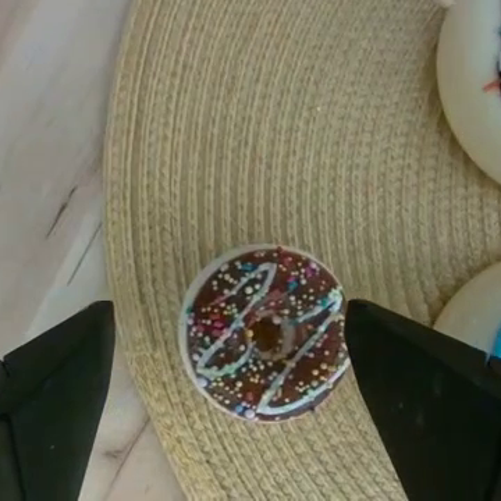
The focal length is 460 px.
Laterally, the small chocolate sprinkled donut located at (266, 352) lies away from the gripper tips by 7mm right.
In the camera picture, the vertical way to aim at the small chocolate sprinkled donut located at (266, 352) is down.
